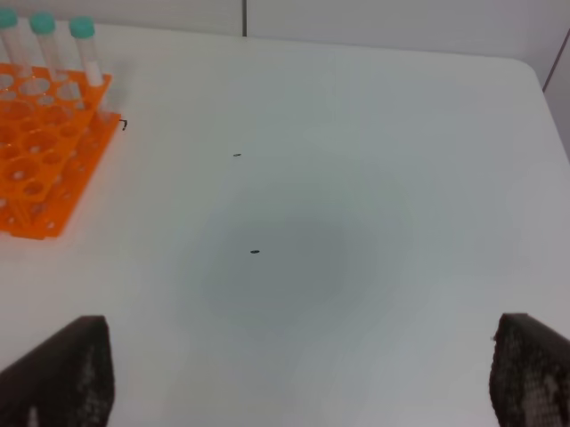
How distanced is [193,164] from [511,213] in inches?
12.16

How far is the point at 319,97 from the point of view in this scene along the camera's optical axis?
61.9 cm

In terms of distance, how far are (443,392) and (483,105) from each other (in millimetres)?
356

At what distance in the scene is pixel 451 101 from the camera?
62.3cm

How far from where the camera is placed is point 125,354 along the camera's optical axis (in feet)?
1.330

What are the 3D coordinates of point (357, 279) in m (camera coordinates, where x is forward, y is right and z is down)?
(0.457, 0.060, 0.055)

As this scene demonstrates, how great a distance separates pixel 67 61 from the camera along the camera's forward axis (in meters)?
0.643

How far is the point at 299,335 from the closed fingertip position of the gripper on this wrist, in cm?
30.7

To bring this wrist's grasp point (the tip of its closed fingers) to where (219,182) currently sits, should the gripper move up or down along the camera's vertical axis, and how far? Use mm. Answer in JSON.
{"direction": "up", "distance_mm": 60}

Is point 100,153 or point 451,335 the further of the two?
point 100,153

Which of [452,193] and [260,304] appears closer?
[260,304]

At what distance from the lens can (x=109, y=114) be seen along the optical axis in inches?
21.82

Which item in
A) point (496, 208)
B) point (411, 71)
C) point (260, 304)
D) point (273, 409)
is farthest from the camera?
point (411, 71)

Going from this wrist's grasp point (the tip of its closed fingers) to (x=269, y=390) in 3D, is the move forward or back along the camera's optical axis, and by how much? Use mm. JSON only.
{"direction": "forward", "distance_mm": 271}

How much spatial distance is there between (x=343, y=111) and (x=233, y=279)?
0.825 ft

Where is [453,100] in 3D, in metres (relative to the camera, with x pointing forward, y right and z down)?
(0.626, 0.191, -0.131)

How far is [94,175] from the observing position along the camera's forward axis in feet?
1.718

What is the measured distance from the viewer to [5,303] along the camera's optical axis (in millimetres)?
429

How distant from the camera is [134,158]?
54.1 centimetres

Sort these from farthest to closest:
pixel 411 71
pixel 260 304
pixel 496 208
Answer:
pixel 411 71 → pixel 496 208 → pixel 260 304

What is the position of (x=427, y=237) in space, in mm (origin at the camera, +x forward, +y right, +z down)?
(491, 127, 21)

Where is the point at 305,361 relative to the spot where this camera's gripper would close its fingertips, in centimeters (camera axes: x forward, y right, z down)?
(28.7, 1.2, 8.1)

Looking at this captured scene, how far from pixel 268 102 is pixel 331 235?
0.651 feet

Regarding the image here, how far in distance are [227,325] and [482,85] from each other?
42.7 cm

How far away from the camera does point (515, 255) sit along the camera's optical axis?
0.481 m

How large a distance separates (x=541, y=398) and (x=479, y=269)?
0.387m
